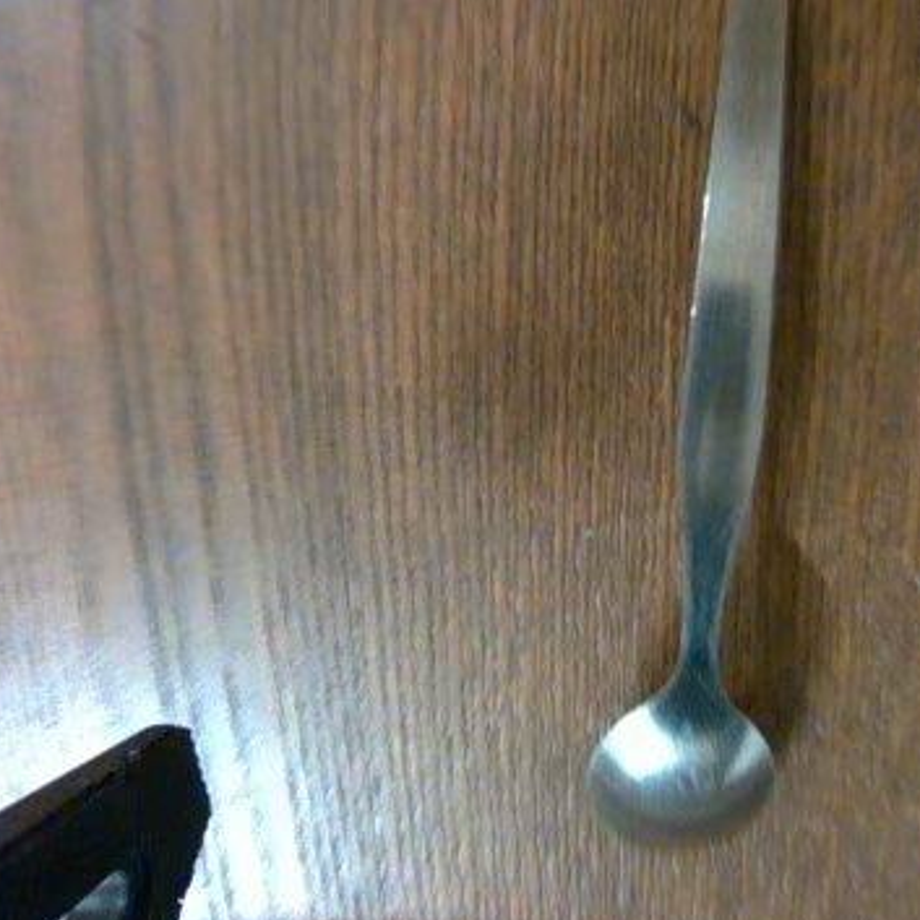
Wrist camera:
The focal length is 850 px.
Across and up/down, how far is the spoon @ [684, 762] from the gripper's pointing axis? 1.6 cm right; 2.8 cm down
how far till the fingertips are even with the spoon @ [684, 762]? 2.9 cm
